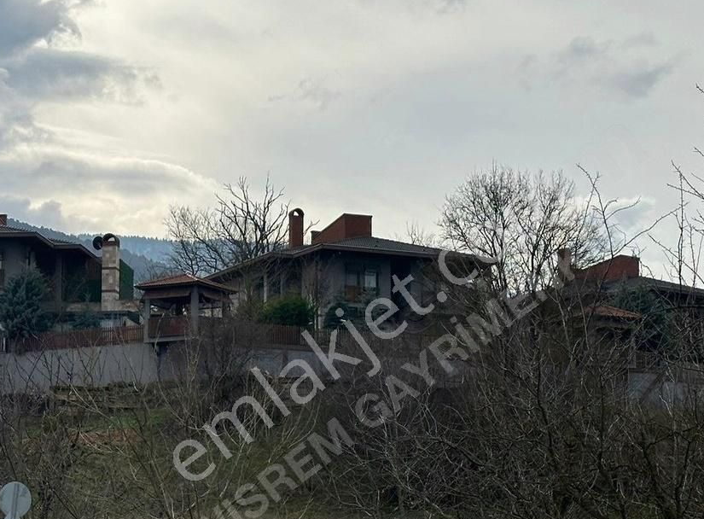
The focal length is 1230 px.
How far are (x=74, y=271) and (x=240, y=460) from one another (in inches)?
1718

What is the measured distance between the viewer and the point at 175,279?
53367 mm

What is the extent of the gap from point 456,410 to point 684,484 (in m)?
8.80

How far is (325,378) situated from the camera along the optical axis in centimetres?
3930

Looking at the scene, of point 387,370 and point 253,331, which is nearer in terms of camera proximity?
point 387,370

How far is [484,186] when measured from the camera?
151 feet

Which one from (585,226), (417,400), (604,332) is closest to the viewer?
(604,332)

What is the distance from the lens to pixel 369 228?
65709mm

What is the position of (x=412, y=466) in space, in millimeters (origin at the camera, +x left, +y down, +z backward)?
(-1027, 3504, -20677)

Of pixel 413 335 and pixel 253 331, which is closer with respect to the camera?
pixel 413 335

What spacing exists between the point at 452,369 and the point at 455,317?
5.78 metres

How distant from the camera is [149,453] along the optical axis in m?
24.7

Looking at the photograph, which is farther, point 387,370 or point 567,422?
point 387,370

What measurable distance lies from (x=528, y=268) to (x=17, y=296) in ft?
152

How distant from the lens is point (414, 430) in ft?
66.9

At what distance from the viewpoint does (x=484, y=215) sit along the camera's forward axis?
123 ft

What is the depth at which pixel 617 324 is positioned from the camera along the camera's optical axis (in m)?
15.2

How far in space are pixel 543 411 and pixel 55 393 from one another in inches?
774

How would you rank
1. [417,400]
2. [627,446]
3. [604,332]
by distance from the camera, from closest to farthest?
[627,446] < [604,332] < [417,400]

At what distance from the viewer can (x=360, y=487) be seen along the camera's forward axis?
3281 centimetres

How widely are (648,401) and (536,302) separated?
2145 millimetres

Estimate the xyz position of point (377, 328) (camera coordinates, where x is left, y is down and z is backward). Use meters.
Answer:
(-0.95, 2.55, -45.64)

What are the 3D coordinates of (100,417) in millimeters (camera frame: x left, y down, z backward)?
(5698, 3588, -27872)
